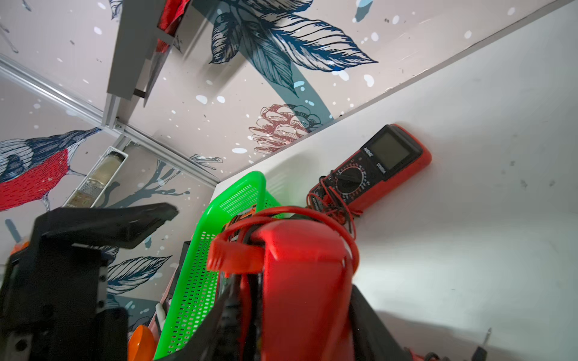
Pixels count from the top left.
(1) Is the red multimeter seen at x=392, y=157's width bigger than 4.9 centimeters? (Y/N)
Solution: Y
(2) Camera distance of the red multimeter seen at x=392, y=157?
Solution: 293 millimeters
